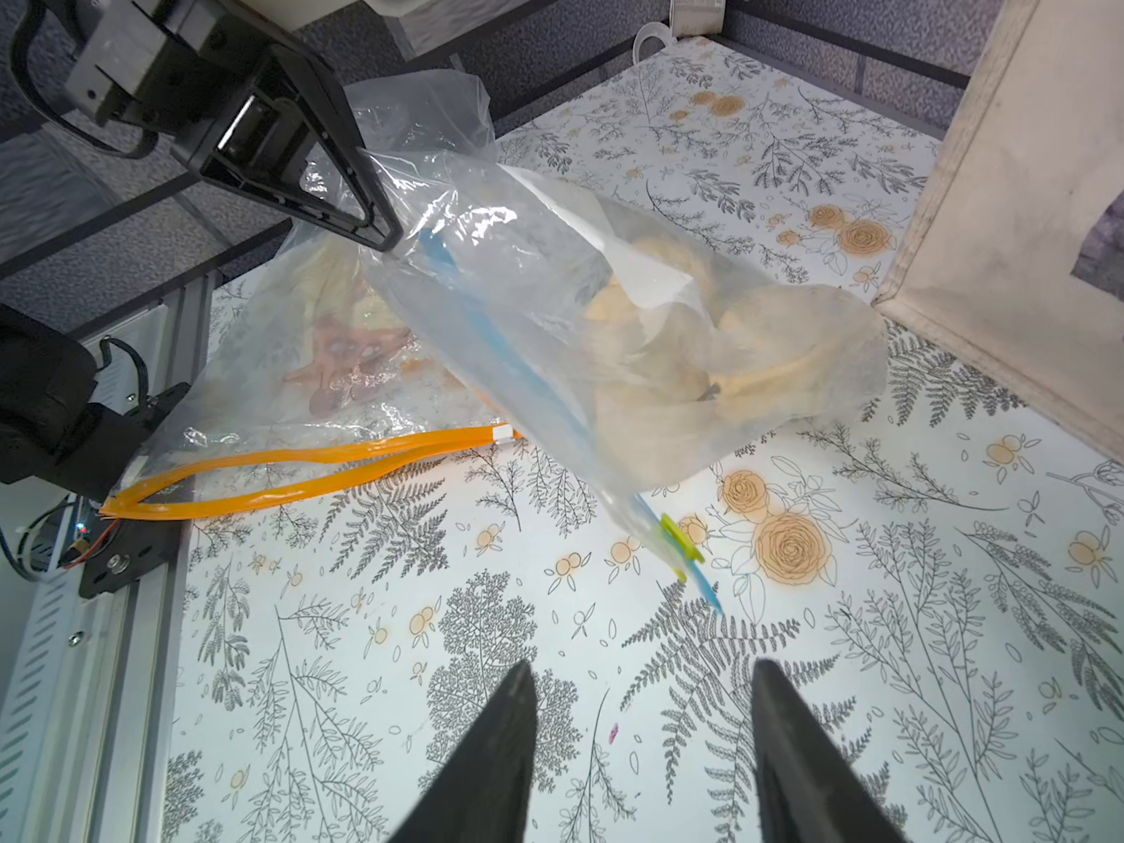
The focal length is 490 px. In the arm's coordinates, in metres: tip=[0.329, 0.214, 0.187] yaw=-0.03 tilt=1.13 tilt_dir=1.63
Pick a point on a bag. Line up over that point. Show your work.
Bag: pixel (1113, 257)
Going straight down, the gripper lands at: (712, 763)
Offset right in the image ≈ 0.206 m
Offset up in the image ≈ 0.171 m
Image right, in the arm's axes = (cos(yaw), sin(yaw)) = (cos(-0.03), sin(-0.03)) = (1.000, -0.030)
Image up, in the arm's axes = (-sin(yaw), cos(yaw)) = (0.030, 1.000)
Move = offset right · image right + offset up · image up = 0.206 · (1.000, -0.030) + 0.171 · (0.030, 1.000) = (0.211, 0.165) m
New position = tip + move = (0.329, 0.214) + (0.211, 0.165) = (0.540, 0.379) m
Length of the move = √(0.211² + 0.165²) = 0.268 m
Lined up already (within 0.02 m)? 0.268 ≥ 0.02, so no
